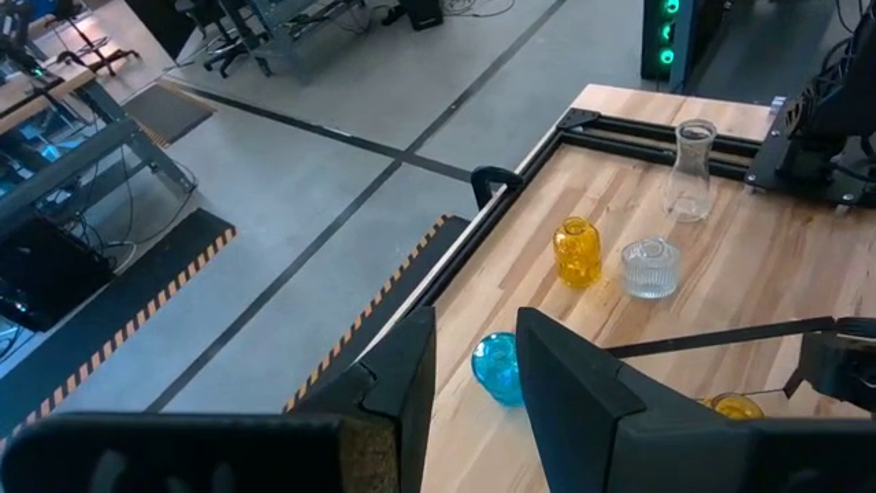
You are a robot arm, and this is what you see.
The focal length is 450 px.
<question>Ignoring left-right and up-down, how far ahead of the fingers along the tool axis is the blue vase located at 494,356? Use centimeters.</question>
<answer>32.7 centimeters.</answer>
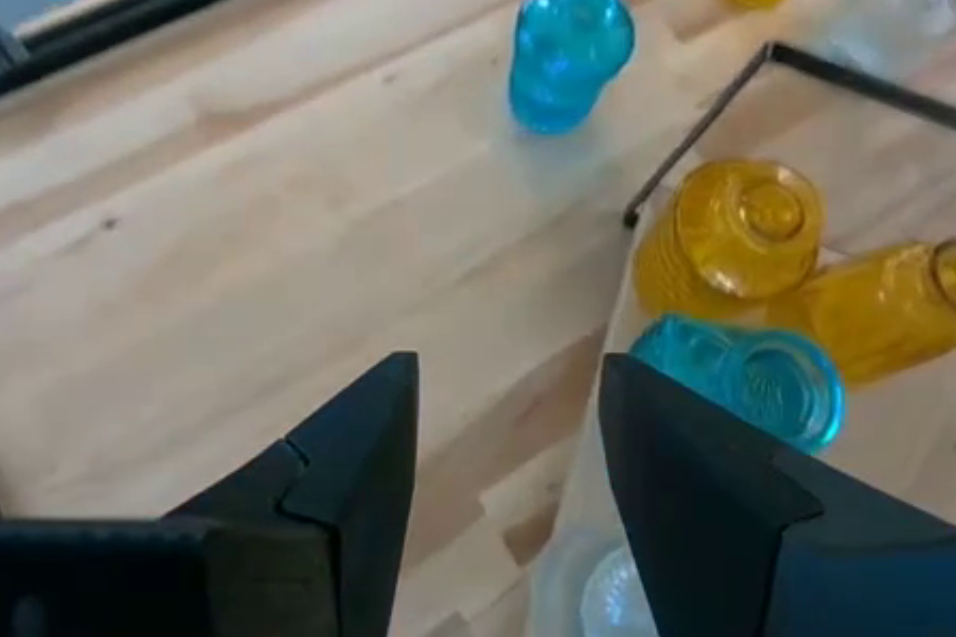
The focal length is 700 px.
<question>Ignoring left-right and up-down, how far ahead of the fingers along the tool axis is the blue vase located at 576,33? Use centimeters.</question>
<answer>31.1 centimeters.</answer>
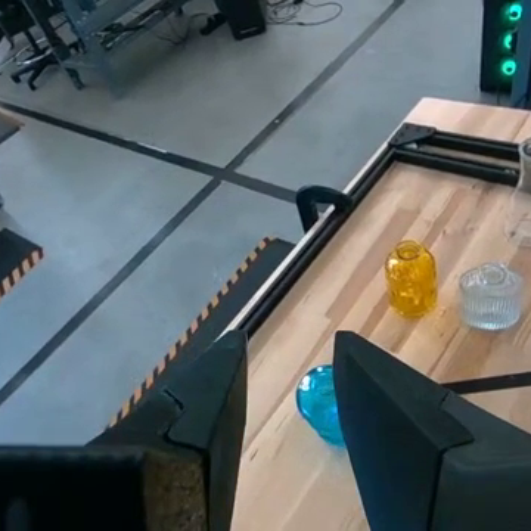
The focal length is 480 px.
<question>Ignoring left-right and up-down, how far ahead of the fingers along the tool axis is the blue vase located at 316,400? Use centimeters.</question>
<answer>31.7 centimeters.</answer>
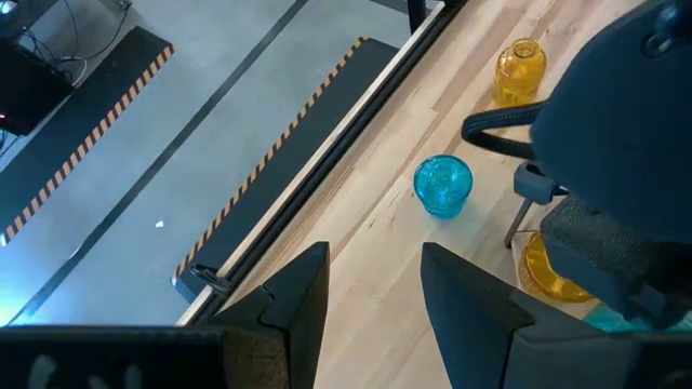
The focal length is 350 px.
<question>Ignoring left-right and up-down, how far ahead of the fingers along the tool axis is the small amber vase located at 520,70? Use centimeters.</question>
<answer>38.0 centimeters.</answer>
